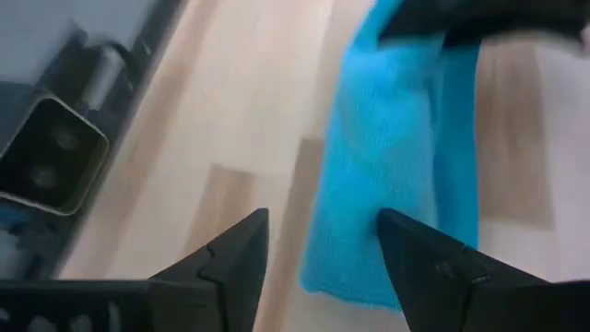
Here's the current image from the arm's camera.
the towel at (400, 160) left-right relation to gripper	right
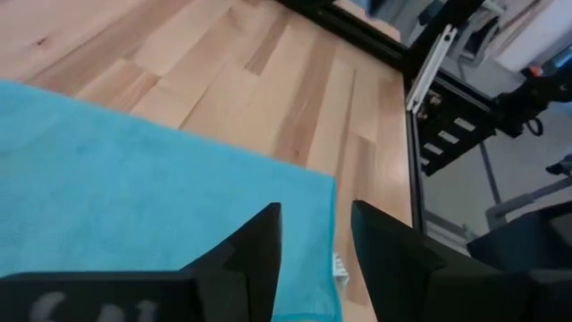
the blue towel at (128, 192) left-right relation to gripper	left
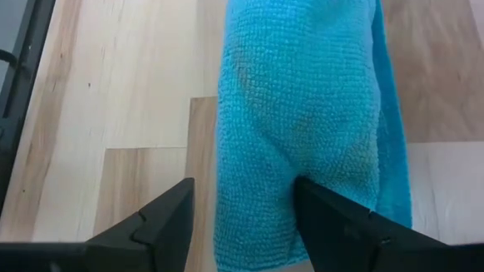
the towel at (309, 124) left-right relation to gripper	right
